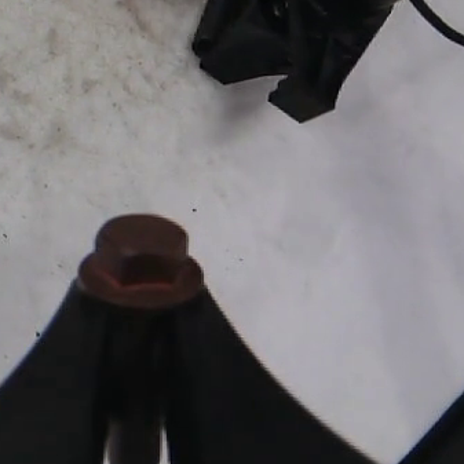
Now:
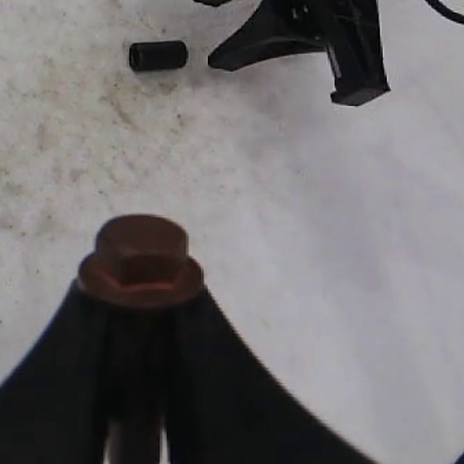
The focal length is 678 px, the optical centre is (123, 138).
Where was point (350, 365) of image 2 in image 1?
[364, 293]
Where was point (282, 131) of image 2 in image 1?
hidden
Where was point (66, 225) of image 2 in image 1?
[77, 138]
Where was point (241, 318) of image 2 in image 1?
[256, 242]
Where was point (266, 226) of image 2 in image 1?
[286, 148]
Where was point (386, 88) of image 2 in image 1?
moved
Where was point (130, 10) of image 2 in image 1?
out of view
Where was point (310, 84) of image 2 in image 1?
out of view
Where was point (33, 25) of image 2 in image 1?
out of view
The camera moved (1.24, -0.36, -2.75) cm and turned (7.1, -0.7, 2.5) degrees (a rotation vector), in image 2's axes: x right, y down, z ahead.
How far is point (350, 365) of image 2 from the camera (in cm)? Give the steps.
Same point in image 1: (364, 293)
Lens distortion: small
With the camera's turn undone = (364, 293) rotated by (-7.1, 0.7, -2.5) degrees = (391, 374)
Disparity in x = 391 - 350 = 41 px
Pixels from centre = 391 - 123 = 268 px
Depth = (focal length × move right - pixels from centre × move ahead) / disparity = (678 × 1.24 - 268 × (-2.75)) / 41 = (840.72 - (-737)) / 41 = 1577.72 / 41 = 38.5 cm
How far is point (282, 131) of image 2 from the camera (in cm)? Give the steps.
Same point in image 1: hidden, so can't triangulate
Depth by eye ≈ 44.4 cm
